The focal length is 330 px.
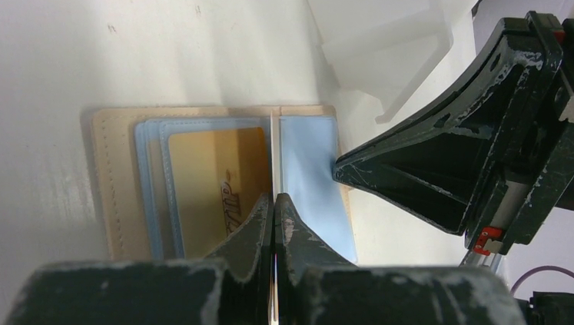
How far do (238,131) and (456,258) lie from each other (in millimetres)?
407

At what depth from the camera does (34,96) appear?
0.331ft

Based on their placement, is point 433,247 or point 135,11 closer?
point 135,11

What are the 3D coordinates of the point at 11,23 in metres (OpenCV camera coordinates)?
(-0.084, -0.042, 0.097)

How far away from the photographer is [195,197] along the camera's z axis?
0.456 feet

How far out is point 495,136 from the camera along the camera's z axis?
5.67 inches

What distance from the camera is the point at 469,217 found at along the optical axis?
0.173 m

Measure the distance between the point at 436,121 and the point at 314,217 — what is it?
0.279 ft

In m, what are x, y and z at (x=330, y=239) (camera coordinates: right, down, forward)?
(0.027, 0.049, 0.211)

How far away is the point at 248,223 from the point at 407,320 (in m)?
0.078

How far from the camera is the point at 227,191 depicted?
0.494 ft

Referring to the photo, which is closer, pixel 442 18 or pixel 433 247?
pixel 442 18

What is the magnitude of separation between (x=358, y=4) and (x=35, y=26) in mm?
161

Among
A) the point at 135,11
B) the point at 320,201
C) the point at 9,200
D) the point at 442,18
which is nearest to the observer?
the point at 9,200

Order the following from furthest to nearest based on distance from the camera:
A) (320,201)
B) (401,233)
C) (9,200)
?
(401,233)
(320,201)
(9,200)

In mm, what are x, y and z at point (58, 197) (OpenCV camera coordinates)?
(-74, 11, 104)

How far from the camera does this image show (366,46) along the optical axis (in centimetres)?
20.5

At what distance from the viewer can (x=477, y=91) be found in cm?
14.3

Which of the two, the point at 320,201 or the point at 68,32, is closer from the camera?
the point at 68,32

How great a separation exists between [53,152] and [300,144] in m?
0.121

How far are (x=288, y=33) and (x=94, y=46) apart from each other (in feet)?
0.379

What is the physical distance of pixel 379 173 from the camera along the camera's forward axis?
0.645 feet

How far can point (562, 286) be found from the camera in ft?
2.185
